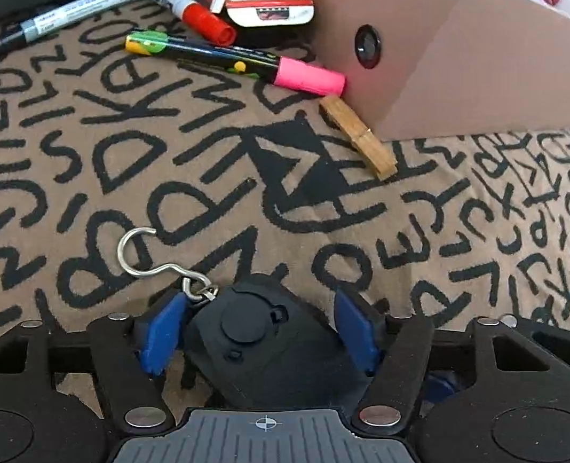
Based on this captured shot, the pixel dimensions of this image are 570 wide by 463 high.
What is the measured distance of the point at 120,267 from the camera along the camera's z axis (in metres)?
0.161

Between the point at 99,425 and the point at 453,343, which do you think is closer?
the point at 99,425

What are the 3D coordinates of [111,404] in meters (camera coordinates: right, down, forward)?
(-0.031, 0.032, 0.064)

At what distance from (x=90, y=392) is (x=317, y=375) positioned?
8.5 cm

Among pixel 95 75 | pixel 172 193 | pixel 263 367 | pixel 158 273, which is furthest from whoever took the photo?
pixel 95 75

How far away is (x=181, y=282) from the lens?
0.164 meters

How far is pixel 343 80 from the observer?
23.3 centimetres

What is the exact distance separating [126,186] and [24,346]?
111 millimetres

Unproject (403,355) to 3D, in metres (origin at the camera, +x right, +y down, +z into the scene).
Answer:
(0.027, 0.028, 0.084)

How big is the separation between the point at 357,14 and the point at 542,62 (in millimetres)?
128

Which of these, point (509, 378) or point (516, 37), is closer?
point (509, 378)

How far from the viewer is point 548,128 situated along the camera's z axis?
12.09 inches

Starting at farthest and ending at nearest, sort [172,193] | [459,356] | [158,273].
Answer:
[172,193]
[158,273]
[459,356]

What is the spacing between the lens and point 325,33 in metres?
0.244

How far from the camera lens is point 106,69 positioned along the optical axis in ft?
0.691

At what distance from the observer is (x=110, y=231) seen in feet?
0.547

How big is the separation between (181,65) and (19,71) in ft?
0.352

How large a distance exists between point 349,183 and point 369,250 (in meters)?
0.039

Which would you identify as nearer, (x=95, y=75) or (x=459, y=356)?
(x=459, y=356)

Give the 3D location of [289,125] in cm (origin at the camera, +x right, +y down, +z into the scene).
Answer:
(0.3, -6.0, 22.2)

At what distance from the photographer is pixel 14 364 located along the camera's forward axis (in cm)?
7.7

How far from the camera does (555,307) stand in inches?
8.03

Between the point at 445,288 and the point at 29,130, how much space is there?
23.5 centimetres
